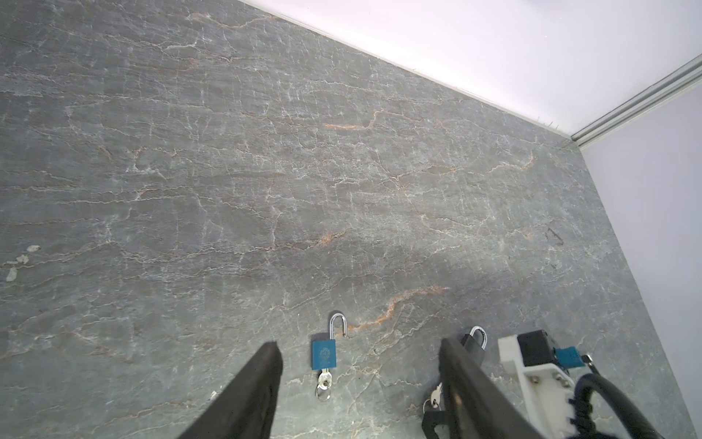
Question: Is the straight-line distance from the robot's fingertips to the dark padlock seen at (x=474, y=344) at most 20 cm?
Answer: No.

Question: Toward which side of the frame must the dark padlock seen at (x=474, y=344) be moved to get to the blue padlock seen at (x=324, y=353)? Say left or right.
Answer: left

